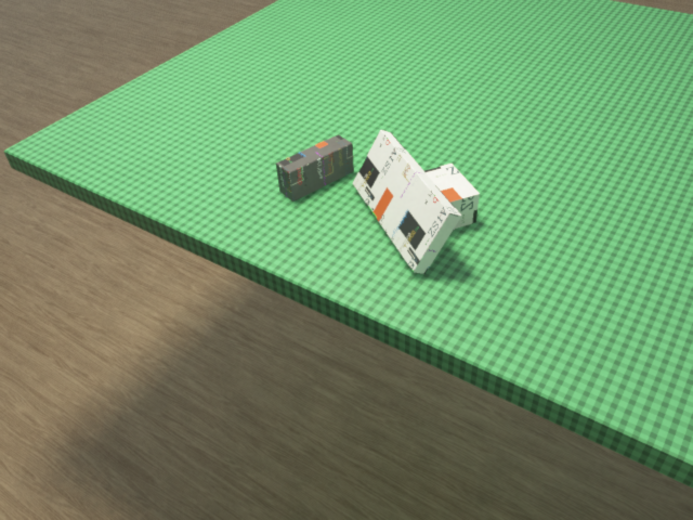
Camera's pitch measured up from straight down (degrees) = 48
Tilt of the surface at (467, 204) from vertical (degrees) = 0
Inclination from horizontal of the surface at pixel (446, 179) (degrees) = 0
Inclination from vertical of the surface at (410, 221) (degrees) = 31
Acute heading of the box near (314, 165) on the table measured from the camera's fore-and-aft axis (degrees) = 54
